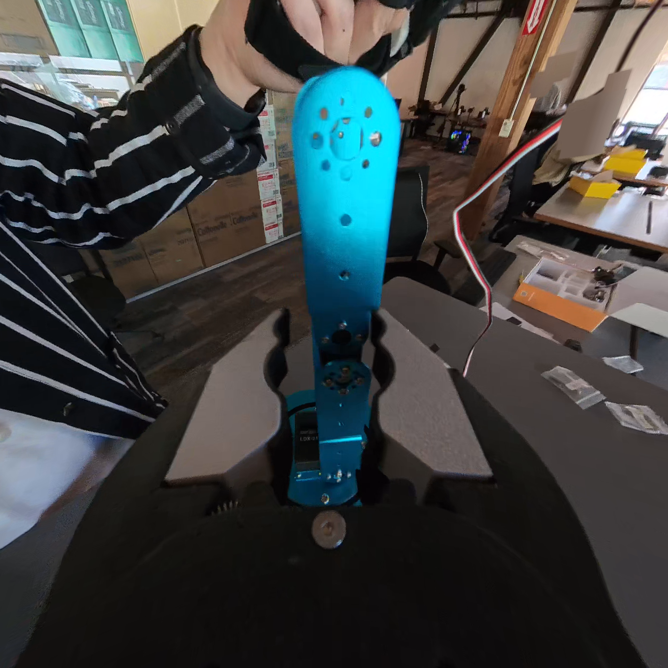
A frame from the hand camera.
The point at <264, 178> is how far from the camera?
a) 1.52m
b) 4.43m
c) 2.59m
d) 7.58m
c
The point at <191, 300> is how far from the camera?
a) 2.23m
b) 4.06m
a
The point at <547, 452> is how far from the camera?
a) 2.34m
b) 0.31m
c) 0.61m
d) 1.20m
b
The point at <533, 433> is how far from the camera?
a) 0.14m
b) 0.33m
c) 0.09m
d) 0.22m
b
The point at <596, 15> is how far from the camera?
a) 3.36m
b) 2.34m
c) 4.84m
d) 6.96m
c
